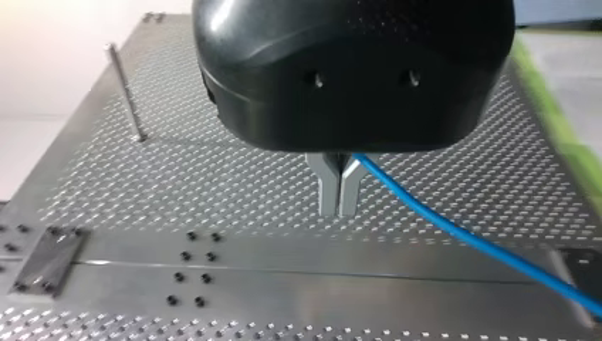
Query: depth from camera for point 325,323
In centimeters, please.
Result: 45.5
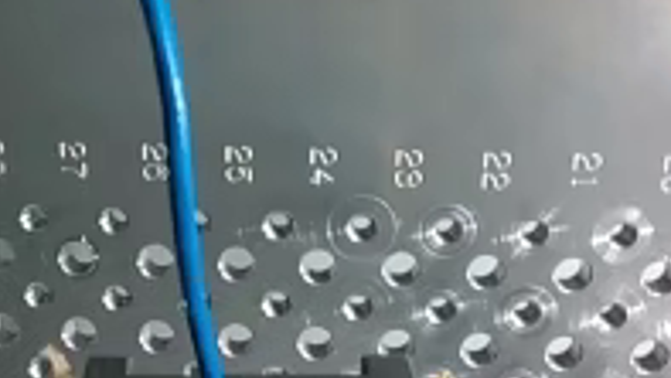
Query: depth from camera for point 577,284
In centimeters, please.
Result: 25.2
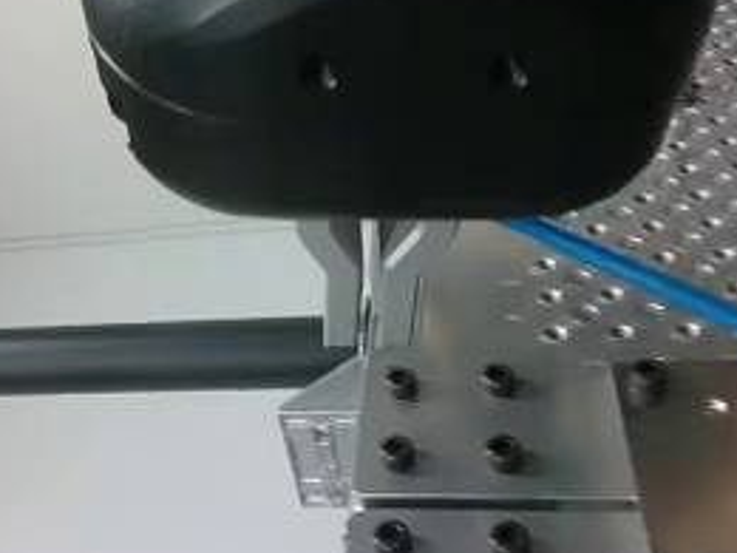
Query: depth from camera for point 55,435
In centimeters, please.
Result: 127.5
